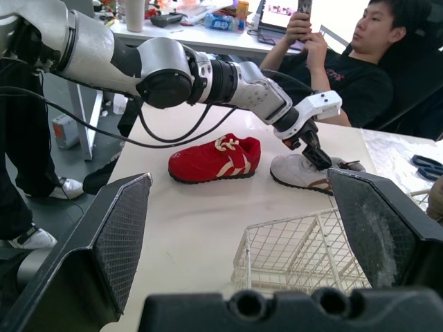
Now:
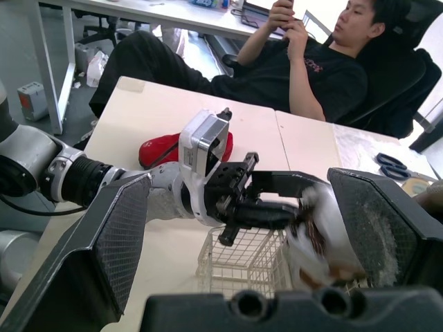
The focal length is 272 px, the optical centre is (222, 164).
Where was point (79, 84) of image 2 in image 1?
[106, 112]
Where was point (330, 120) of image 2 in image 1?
[357, 125]
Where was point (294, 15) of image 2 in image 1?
[311, 28]
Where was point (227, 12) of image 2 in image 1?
[243, 33]
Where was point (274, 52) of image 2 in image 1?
[293, 66]
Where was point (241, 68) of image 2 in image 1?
hidden
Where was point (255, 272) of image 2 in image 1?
[293, 276]
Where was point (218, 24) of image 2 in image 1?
[236, 44]
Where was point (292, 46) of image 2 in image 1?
[311, 57]
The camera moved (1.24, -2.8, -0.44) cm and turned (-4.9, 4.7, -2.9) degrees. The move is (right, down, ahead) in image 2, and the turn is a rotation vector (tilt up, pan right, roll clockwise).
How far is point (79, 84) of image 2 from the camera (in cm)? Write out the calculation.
Same point in image 1: (106, 112)
Lens distortion: small
Corrected for the turn = (106, 112) rotated by (4.9, -4.7, 2.9) degrees = (79, 78)
Disparity in y = 78 − 84 = -6 px, too small to triangulate
Depth by eye ≈ 159.7 cm
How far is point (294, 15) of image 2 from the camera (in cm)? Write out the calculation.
Same point in image 1: (311, 28)
Lens distortion: small
Corrected for the turn = (311, 28) rotated by (4.9, -4.7, 2.9) degrees = (298, 6)
Disparity in y = 6 − 15 = -9 px, too small to triangulate
Depth by eye ≈ 88.8 cm
